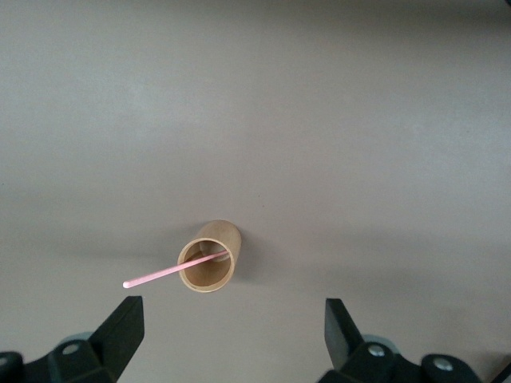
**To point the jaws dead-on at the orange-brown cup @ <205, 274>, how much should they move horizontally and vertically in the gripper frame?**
left by 6.8 centimeters and down by 10.7 centimeters

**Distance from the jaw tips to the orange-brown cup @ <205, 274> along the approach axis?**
31.4 centimeters

